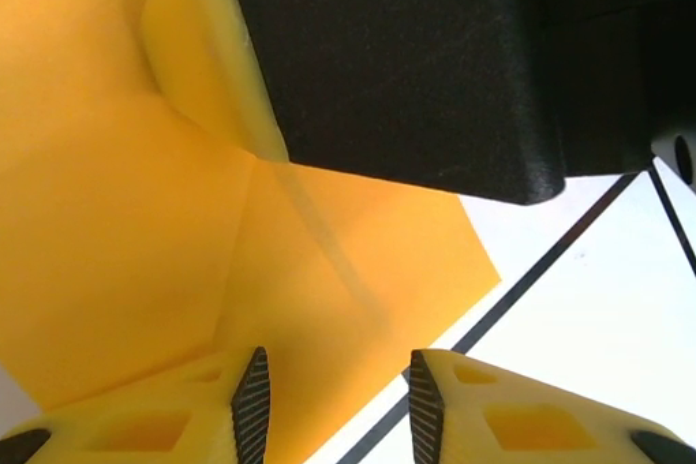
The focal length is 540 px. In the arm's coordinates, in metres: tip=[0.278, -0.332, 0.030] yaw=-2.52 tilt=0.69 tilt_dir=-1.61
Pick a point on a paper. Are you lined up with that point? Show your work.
Paper: pixel (62, 254)
Where the gripper would land if lowered straight down: (292, 345)
Offset right in the image ≈ -0.045 m
Offset up in the image ≈ 0.020 m
Image right, in the arm's axes = (cos(yaw), sin(yaw)) = (cos(-2.52), sin(-2.52)) = (-0.813, -0.582)
Image up, in the arm's axes = (-sin(yaw), cos(yaw)) = (0.582, -0.813)
Move = offset right * image right + offset up * image up = -0.045 * (-0.813, -0.582) + 0.020 * (0.582, -0.813) = (0.048, 0.010) m
Goal = tip + move = (0.278, -0.332) + (0.048, 0.010) = (0.326, -0.322) m
Length of the move = sqrt(0.048^2 + 0.010^2) = 0.049 m
Lined up (within 0.02 m)? 0.049 >= 0.02, so no
